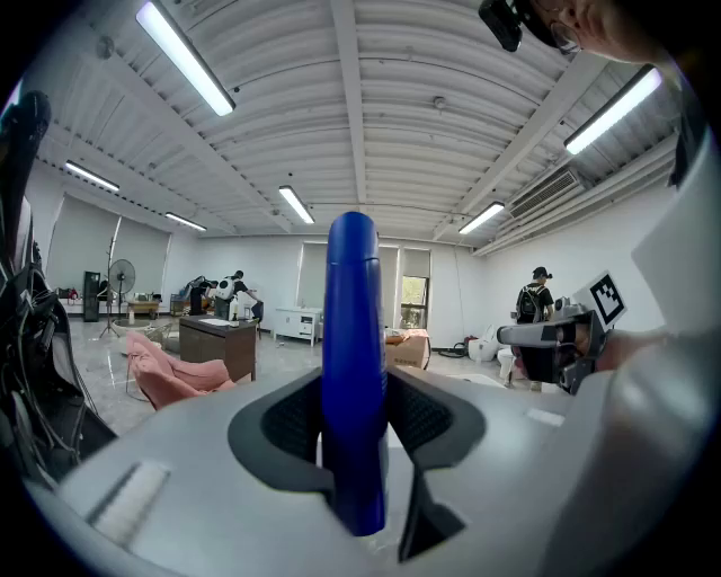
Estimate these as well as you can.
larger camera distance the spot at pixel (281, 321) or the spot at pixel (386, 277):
The spot at pixel (386, 277).
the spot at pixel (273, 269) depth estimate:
4.55 meters.
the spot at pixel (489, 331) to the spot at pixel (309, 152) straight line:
5.08 meters.
